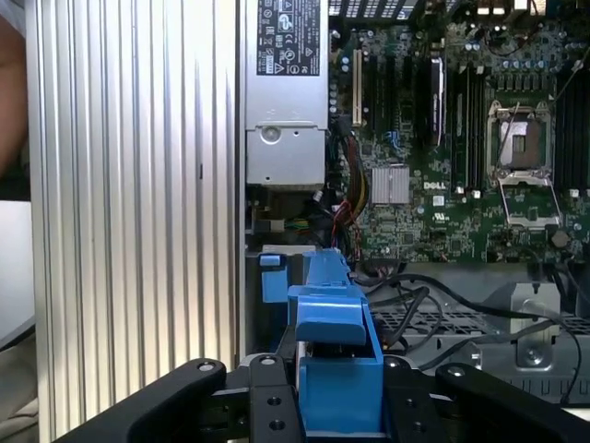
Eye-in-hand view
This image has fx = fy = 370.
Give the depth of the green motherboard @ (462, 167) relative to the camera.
41.3 cm.
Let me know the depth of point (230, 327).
45.2 cm.
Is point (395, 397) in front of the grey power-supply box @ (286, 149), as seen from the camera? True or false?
True.
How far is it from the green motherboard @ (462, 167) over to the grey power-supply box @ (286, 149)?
23.3 cm.
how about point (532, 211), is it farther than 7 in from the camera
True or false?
True.
